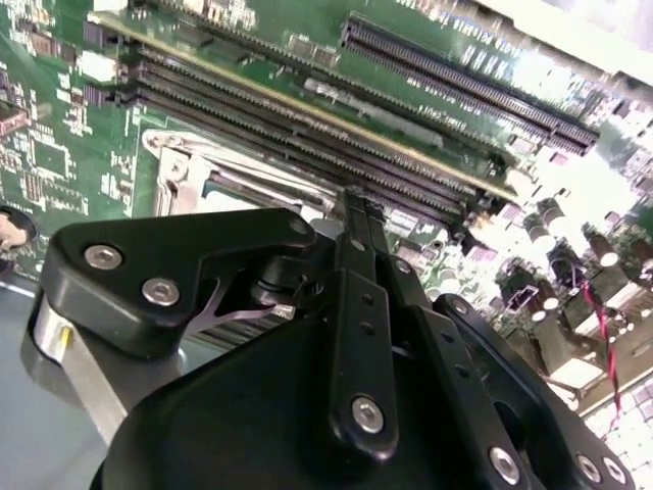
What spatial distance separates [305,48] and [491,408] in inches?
4.71

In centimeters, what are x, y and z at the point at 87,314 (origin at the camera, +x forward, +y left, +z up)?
(6.9, 4.1, -1.2)

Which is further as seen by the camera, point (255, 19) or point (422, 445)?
point (255, 19)

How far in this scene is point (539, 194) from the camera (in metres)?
0.154

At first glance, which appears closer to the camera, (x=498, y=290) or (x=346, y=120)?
(x=346, y=120)

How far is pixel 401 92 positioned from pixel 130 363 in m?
0.117

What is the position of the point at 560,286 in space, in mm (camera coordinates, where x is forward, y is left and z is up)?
(174, -102, -19)

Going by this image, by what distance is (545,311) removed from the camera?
0.172 m

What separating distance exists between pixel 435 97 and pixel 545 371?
0.130 metres

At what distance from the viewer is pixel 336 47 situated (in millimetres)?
134

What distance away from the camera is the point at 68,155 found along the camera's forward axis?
17.5 centimetres

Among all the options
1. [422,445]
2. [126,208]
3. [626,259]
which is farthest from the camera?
[126,208]

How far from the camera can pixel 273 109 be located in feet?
0.488

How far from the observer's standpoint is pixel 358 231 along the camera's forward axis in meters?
0.132

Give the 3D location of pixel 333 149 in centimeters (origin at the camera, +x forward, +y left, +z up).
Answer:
(15.2, -0.3, 3.5)

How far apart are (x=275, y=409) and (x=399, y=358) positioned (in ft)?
0.115

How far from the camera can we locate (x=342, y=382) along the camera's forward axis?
0.215 ft

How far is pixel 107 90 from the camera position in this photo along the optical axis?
0.452 feet

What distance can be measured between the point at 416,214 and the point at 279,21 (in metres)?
0.085

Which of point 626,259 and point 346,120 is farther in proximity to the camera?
point 626,259

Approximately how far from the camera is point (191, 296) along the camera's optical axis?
7.4cm

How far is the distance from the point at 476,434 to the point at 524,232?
0.118 m

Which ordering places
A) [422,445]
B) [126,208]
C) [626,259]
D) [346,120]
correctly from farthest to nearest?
[126,208] → [626,259] → [346,120] → [422,445]
